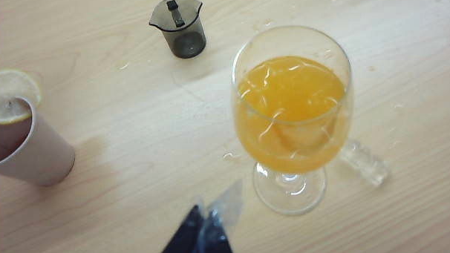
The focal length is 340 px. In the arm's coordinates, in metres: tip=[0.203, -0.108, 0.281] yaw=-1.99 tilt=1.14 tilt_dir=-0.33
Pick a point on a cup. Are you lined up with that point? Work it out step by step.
Cup: pixel (32, 154)
Going straight down, the gripper lands: below the picture
Offset right in the picture ≈ -0.219 m
Offset up in the picture ≈ 0.107 m
Picture right, in the arm's axes = (cos(yaw), sin(yaw)) = (cos(-1.99), sin(-1.99)) = (-0.407, -0.913)
Picture up, in the arm's axes = (-sin(yaw), cos(yaw)) = (0.913, -0.407)
Move = offset right × picture right + offset up × picture up = -0.219 × (-0.407, -0.913) + 0.107 × (0.913, -0.407) = (0.187, 0.156) m
Goal = tip + move = (0.203, -0.108) + (0.187, 0.156) = (0.390, 0.048) m
Distance to move = √(0.187² + 0.156²) = 0.244 m
Lined up (within 0.02 m)? 0.244 ≥ 0.02, so no
